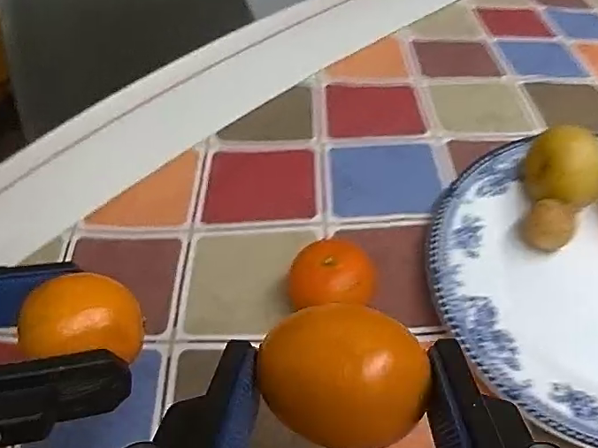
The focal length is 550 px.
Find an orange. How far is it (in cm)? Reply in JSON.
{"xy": [341, 371], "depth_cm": 9.7}
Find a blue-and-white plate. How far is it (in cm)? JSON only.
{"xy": [571, 331], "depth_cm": 23.8}
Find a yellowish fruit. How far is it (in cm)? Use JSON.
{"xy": [566, 163], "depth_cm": 27.2}
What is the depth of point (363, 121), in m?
0.372
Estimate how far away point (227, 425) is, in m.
0.086
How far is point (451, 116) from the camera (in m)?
0.373
